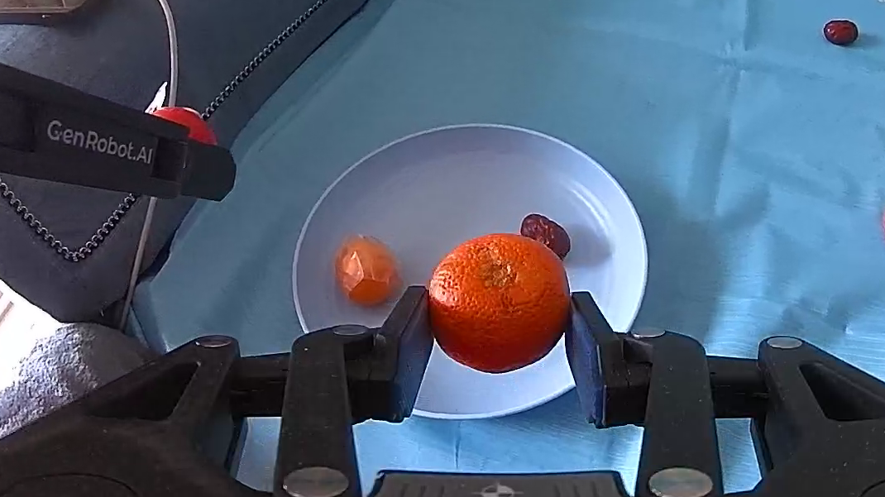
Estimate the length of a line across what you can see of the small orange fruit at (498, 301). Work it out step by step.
Physical span ≈ 3.1 cm
Edge pixels: (484, 235), (514, 369)
Apparent span = √((514 − 484)² + (369 − 235)²) = 137 px
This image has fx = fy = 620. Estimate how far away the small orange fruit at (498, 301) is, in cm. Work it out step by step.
Depth = focal length × physical span / apparent span = 620 × 3.1 / 137 = 14.0 cm
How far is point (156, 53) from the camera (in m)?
0.35
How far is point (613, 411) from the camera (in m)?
0.09
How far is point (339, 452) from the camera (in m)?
0.06
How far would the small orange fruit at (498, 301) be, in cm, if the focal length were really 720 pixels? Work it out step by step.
Depth = focal length × physical span / apparent span = 720 × 3.1 / 137 = 16.3 cm
